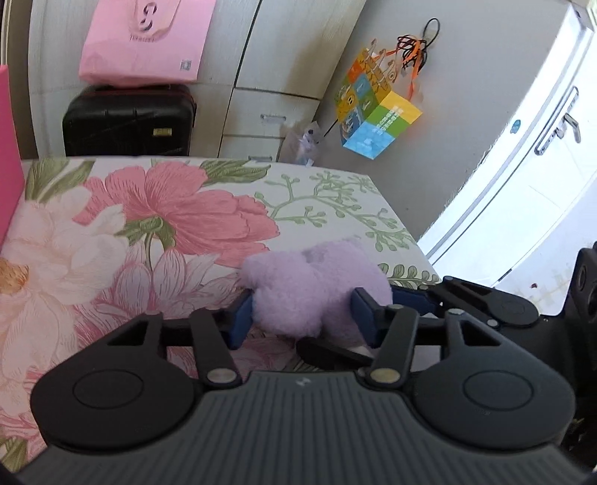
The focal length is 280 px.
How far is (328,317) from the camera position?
14.8 centimetres

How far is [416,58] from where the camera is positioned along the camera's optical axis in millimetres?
549

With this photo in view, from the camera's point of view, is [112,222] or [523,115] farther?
[523,115]

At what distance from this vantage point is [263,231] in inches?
8.67

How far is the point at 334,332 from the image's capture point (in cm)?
14.8

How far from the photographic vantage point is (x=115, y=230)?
16.7 cm

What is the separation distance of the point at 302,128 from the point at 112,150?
700 mm

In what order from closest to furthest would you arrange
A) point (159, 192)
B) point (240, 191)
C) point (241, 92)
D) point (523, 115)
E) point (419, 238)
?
point (159, 192) < point (240, 191) < point (523, 115) < point (419, 238) < point (241, 92)

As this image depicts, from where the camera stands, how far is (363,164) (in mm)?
797

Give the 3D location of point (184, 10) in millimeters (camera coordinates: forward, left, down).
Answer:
(470, 281, -531)

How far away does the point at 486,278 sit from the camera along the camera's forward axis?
109.7 cm

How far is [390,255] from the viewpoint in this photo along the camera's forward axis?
260mm

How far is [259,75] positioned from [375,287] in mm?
859

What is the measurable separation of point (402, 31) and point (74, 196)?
0.857m

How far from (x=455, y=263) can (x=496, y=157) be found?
17.43 inches

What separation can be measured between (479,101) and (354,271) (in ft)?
1.771

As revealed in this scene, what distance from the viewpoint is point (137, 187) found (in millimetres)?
200

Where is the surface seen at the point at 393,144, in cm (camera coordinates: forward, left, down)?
(68.2, -24.4, -22.6)

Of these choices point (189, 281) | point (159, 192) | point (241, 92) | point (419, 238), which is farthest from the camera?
point (241, 92)

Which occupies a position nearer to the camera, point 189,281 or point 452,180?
point 189,281

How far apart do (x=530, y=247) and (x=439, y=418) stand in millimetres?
1442

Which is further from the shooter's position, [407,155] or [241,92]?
[241,92]

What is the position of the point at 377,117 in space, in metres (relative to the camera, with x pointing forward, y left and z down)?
(0.593, -0.176, -0.262)
